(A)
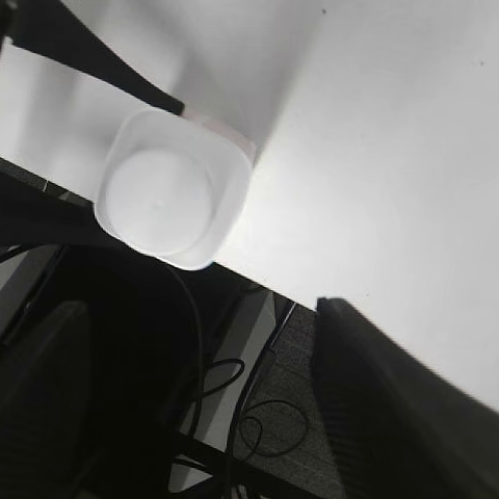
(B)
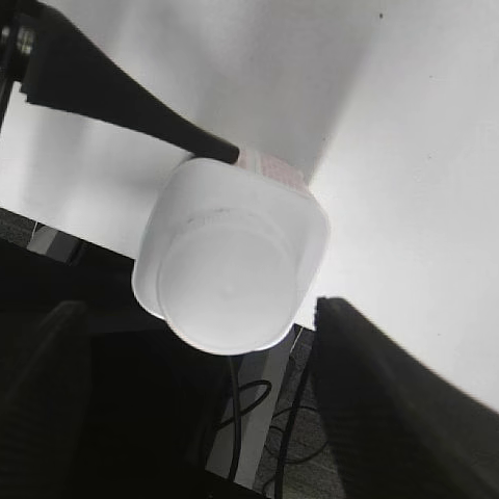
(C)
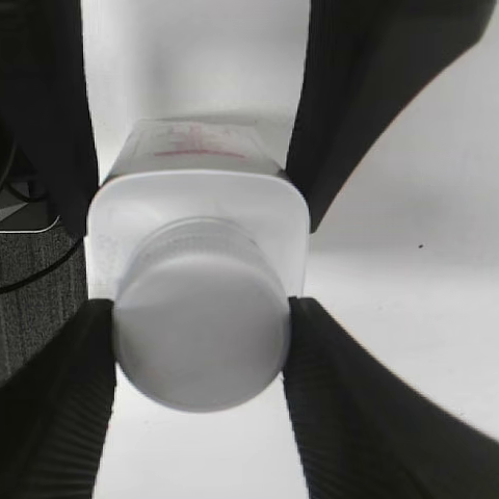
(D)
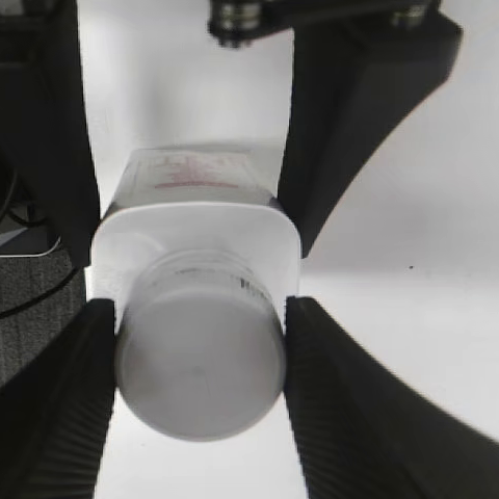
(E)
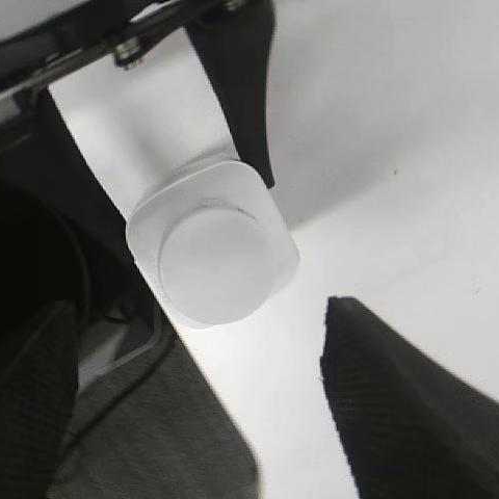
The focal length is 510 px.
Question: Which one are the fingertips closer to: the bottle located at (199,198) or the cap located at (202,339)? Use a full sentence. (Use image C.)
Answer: Considering the bottle located at (199,198) and the cap located at (202,339), the one nearest the gripper tips turns out to be the cap.

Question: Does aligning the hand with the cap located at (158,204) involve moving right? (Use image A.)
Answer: No

